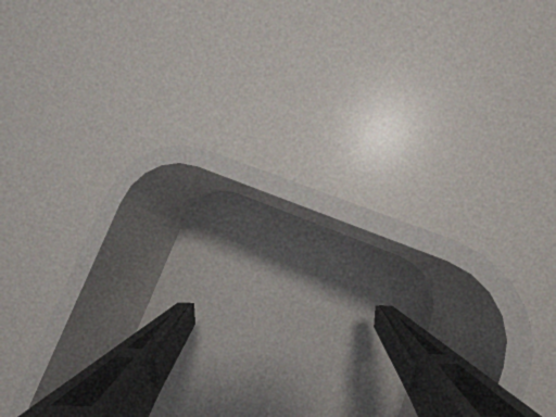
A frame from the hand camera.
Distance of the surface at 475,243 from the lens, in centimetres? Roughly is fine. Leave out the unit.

11

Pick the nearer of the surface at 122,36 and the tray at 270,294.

tray at 270,294

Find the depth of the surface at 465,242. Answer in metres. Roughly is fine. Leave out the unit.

0.12

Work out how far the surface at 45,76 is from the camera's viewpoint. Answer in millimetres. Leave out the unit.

157

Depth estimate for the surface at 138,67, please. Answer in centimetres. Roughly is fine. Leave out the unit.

15

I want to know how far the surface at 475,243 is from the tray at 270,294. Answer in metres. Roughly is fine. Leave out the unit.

0.09

